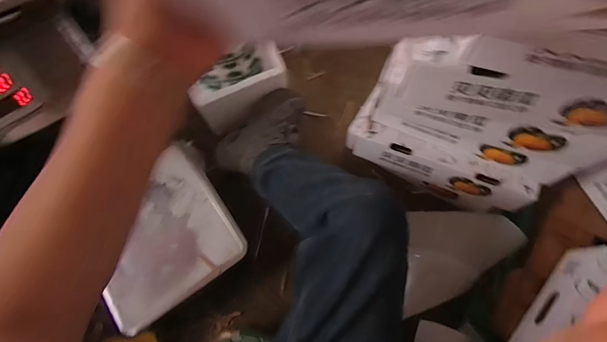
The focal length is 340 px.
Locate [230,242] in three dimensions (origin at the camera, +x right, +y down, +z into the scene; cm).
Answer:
(-15.6, 15.3, 73.3)

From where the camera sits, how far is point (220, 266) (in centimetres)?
70.5

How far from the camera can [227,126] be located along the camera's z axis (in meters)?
0.823

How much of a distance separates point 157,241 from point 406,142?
0.564m

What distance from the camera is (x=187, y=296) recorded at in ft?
2.306

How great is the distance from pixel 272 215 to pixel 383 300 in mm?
394

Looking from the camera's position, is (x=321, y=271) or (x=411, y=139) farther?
(x=411, y=139)

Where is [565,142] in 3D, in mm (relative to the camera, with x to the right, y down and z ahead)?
(401, -43, 535)

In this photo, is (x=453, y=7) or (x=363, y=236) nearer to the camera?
(x=453, y=7)

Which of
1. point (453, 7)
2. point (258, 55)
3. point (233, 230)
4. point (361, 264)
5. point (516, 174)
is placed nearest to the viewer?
point (453, 7)

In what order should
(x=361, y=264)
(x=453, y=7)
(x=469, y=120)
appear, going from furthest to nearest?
1. (x=469, y=120)
2. (x=361, y=264)
3. (x=453, y=7)

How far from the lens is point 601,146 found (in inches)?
20.45

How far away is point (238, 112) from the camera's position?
811 mm

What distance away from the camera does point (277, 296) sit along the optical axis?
76.4cm

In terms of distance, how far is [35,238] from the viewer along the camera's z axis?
0.756 feet

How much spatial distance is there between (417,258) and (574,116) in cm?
37.3

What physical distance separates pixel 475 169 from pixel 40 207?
0.674 m

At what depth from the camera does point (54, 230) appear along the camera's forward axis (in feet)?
0.756

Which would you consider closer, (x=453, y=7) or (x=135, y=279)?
(x=453, y=7)

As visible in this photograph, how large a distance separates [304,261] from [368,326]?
140 mm

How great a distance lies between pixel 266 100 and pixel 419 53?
1.398ft

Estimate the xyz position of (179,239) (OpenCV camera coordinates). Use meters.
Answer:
(-0.267, 0.147, 0.735)

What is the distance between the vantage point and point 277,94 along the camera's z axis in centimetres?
81.1
